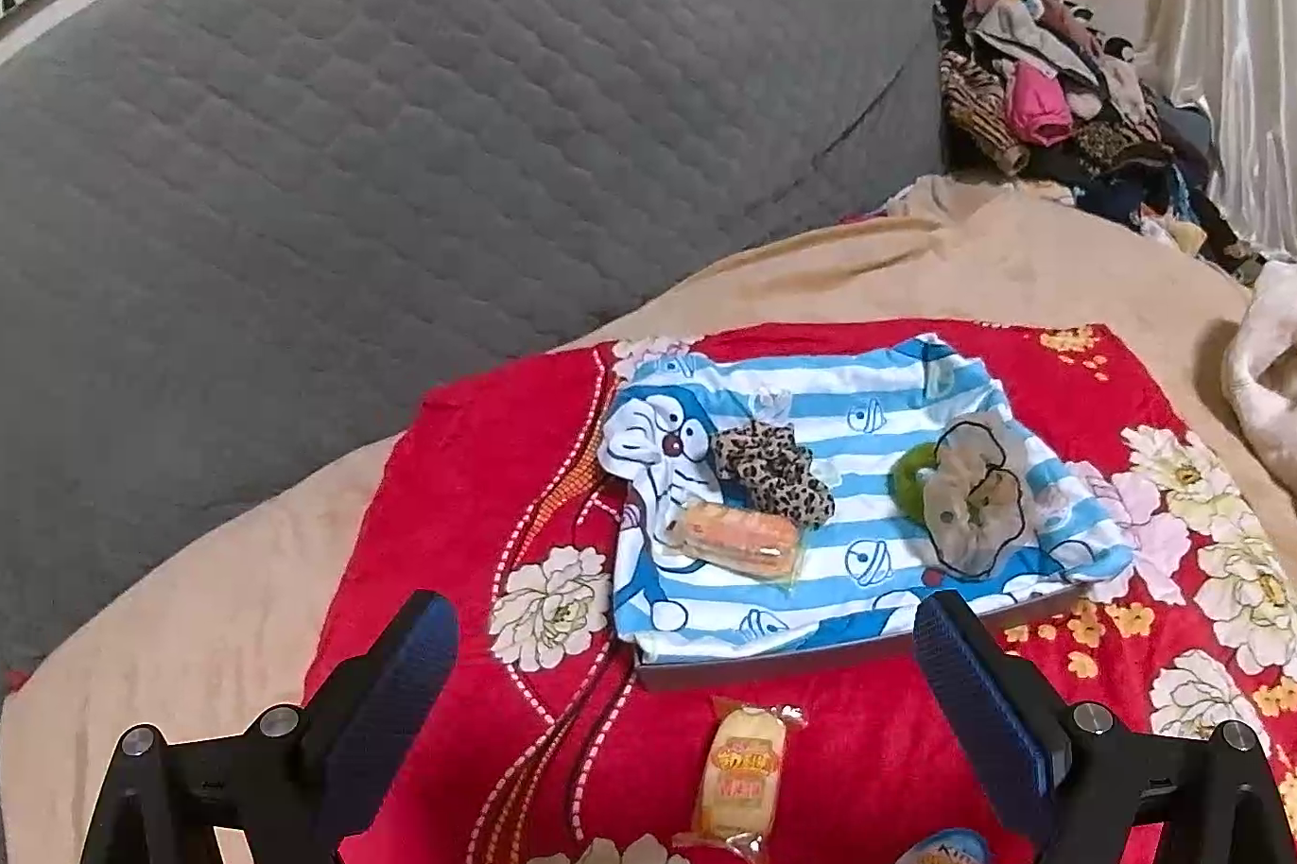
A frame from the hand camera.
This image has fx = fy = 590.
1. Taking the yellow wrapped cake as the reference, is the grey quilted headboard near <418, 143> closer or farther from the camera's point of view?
farther
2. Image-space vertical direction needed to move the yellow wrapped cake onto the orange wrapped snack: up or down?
up
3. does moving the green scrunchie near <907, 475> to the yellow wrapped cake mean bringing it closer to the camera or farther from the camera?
closer
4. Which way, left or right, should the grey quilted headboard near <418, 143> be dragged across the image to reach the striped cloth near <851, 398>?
right
